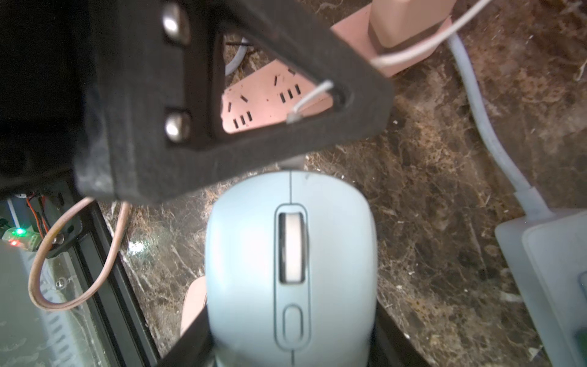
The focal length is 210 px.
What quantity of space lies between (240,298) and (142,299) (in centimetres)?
22.4

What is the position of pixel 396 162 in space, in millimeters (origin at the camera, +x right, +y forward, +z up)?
(83, 164, 14)

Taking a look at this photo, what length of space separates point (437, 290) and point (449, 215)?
53mm

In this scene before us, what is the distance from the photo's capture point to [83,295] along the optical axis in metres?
0.21

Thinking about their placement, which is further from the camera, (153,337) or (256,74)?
(153,337)

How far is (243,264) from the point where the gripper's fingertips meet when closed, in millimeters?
42

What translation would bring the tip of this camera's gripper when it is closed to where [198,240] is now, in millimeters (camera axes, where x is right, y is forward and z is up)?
(-93, 108, -3)

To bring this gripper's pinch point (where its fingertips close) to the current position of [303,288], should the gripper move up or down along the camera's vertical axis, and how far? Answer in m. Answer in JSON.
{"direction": "up", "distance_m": 0.020}

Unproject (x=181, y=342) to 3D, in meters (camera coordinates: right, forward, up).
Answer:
(-0.036, 0.068, -0.049)

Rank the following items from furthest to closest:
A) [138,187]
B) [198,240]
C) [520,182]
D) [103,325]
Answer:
[103,325] > [198,240] > [520,182] > [138,187]

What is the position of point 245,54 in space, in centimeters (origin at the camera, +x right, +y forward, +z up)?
(-4.4, 19.5, 11.3)

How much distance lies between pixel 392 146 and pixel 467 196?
6.3cm

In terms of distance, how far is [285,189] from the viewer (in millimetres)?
68

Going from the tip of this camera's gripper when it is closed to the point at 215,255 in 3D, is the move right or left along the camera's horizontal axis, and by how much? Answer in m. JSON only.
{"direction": "left", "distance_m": 0.026}

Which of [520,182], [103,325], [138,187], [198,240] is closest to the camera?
[138,187]

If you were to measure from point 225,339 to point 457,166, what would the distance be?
0.18 meters

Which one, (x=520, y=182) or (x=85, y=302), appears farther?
(x=85, y=302)

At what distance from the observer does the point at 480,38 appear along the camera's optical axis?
6.07 inches

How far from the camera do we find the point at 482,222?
15.0cm

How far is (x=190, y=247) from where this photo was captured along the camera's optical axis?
20.5 centimetres

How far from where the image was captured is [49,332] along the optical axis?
0.774 feet

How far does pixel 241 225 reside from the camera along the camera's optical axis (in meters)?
0.07

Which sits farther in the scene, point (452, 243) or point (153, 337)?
point (153, 337)

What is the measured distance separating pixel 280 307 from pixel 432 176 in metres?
0.15

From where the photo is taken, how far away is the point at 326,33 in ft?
0.18

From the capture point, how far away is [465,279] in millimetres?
151

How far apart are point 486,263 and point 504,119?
9.8 centimetres
